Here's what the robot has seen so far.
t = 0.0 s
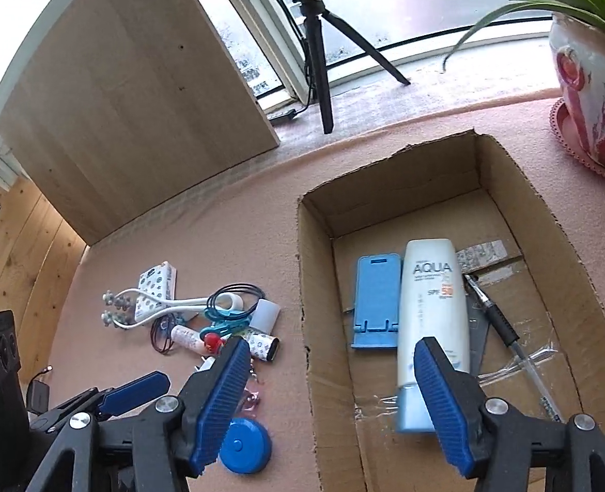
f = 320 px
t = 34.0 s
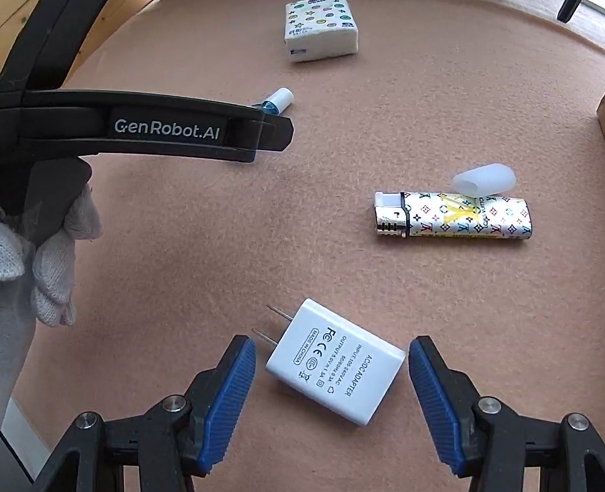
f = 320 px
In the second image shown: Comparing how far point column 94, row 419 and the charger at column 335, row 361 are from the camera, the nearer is point column 94, row 419.
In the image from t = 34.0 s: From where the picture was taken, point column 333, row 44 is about 0.205 m away.
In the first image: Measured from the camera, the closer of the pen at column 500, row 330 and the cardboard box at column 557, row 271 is the cardboard box.
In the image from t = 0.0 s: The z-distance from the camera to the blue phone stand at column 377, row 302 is 0.237 m.
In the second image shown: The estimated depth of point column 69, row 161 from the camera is 0.088 m.
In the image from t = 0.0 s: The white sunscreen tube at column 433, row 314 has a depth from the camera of 0.188 m.
